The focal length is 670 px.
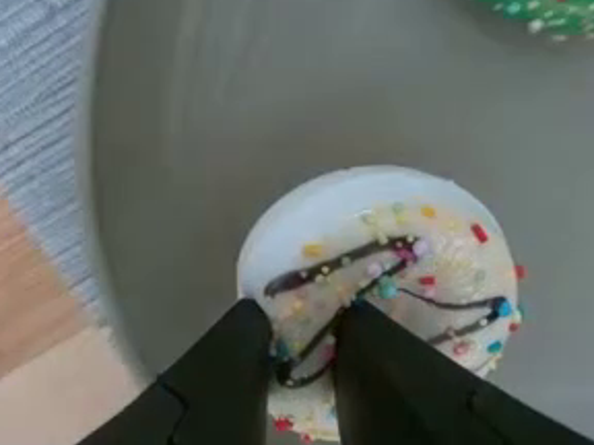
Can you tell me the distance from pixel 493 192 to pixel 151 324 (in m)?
0.074

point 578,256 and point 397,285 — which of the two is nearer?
point 397,285

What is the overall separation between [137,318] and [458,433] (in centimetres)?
8.3

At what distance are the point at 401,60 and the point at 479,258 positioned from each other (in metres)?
0.043

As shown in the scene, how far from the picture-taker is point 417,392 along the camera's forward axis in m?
0.073

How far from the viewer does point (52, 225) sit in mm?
143

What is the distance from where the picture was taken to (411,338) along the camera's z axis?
0.088 m

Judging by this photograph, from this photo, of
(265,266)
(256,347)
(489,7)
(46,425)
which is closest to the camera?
(256,347)

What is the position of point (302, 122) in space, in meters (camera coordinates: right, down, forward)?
(0.001, -0.020, 0.134)

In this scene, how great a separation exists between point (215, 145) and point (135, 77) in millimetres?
22

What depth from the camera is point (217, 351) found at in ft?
0.269

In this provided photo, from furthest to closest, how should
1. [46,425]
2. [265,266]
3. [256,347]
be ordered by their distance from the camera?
[46,425] > [265,266] > [256,347]

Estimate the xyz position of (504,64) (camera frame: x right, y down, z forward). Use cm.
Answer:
(4.0, -3.1, 13.4)

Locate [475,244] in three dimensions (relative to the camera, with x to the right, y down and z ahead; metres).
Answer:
(0.029, 0.004, 0.113)

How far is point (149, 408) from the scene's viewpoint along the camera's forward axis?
0.067 m

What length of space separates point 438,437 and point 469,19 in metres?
0.092

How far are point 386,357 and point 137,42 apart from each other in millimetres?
85

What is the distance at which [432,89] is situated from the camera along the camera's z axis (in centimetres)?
13.4

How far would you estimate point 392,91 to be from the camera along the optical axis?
133 millimetres

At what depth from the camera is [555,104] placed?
13.7 centimetres

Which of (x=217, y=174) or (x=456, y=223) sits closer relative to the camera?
(x=456, y=223)

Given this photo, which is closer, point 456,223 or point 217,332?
point 217,332

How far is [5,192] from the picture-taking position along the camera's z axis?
0.462ft
